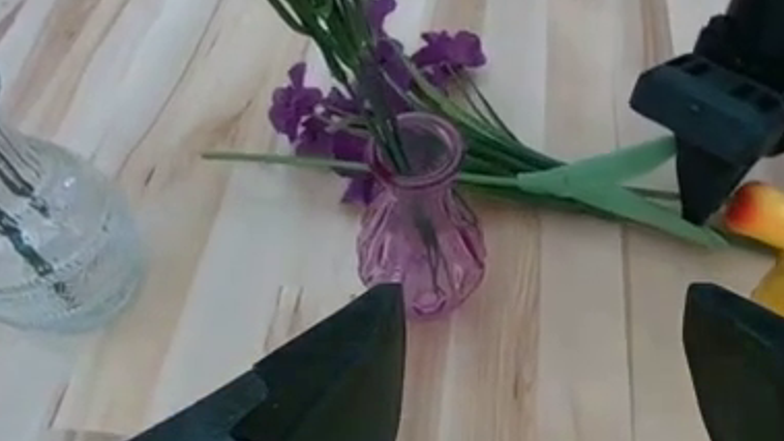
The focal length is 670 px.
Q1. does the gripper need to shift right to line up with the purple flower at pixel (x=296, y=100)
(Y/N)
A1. N

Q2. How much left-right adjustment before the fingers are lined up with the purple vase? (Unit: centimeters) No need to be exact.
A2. 4 cm to the left or so.

